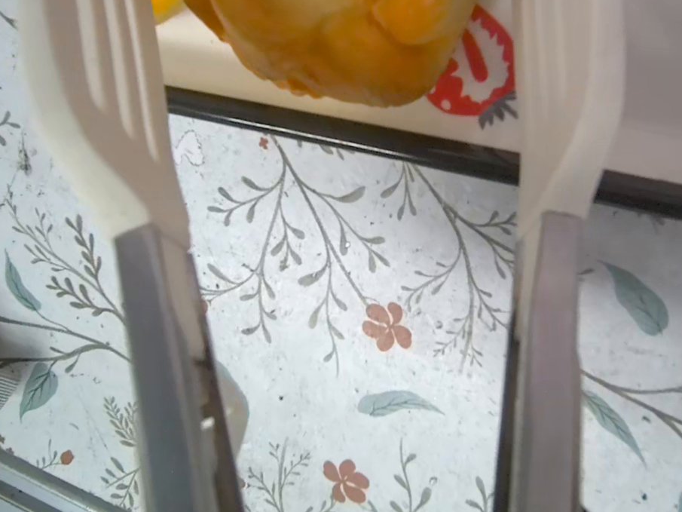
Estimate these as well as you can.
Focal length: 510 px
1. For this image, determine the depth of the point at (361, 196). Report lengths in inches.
7.0 inches
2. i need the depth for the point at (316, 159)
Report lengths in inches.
7.1 inches
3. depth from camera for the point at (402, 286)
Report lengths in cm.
17.9 centimetres
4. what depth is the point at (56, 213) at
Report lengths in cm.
22.2 centimetres
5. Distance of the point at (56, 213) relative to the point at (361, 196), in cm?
13.4 centimetres
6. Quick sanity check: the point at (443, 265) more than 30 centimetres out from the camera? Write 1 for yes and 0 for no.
0
